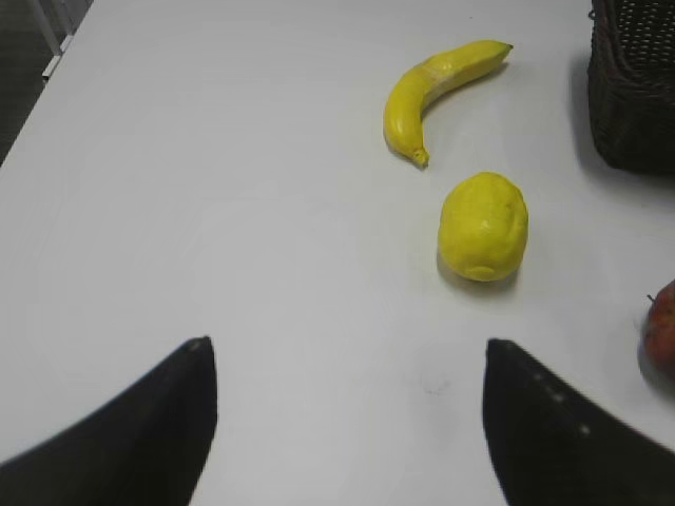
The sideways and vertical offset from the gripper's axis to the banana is 85 mm right and 24 mm up.
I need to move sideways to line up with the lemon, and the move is 90 mm right.
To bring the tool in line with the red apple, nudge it right.
